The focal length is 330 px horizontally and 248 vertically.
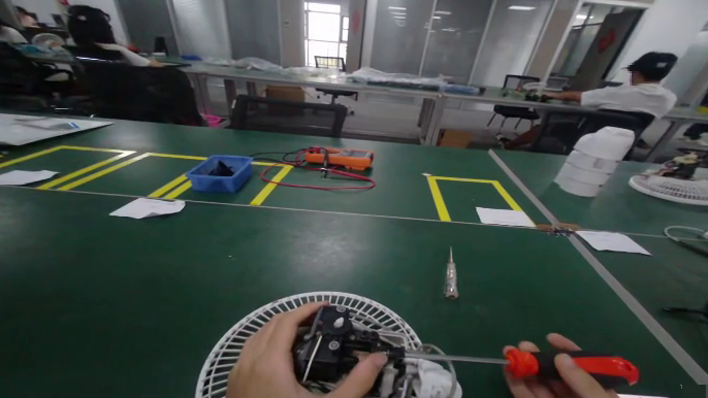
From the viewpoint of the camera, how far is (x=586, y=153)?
0.76 m

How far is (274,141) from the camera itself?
126.3cm

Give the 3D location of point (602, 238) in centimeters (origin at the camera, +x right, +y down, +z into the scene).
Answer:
(49.1, 10.5, 61.1)

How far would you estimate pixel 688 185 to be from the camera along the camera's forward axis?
2.656ft

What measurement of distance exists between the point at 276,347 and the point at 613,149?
2.855 ft

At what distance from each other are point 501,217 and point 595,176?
0.34 meters

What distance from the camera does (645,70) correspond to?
217.8 centimetres

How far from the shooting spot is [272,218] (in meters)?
0.62

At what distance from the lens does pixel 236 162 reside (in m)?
0.77

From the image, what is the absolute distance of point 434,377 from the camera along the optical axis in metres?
0.27

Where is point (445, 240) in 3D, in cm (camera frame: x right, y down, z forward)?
(16.4, 9.8, 56.9)

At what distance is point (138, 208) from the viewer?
619 mm

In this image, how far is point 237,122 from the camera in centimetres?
125.0

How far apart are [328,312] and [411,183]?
590 millimetres

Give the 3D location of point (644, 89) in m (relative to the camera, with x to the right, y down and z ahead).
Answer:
(2.056, -1.035, 2.174)
